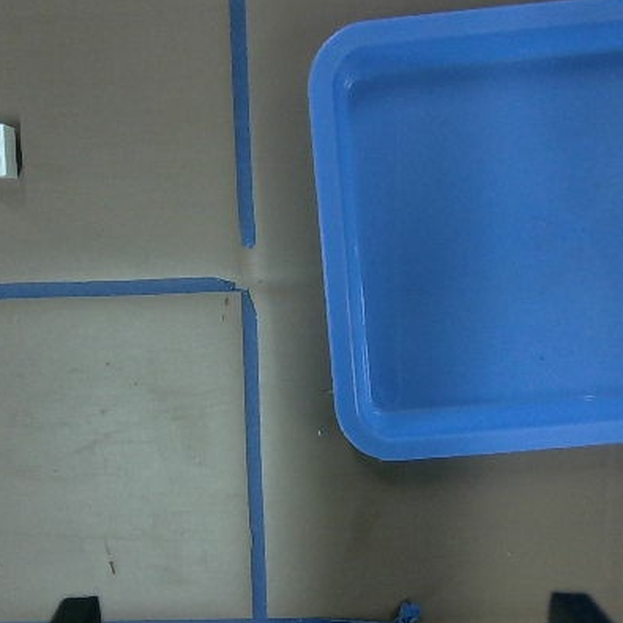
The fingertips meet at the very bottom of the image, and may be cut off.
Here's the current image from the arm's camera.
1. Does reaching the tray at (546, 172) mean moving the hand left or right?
Right
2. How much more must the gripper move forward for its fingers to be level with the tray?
31.5 centimetres
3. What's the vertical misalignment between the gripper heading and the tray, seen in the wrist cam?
Up: 13.1 centimetres
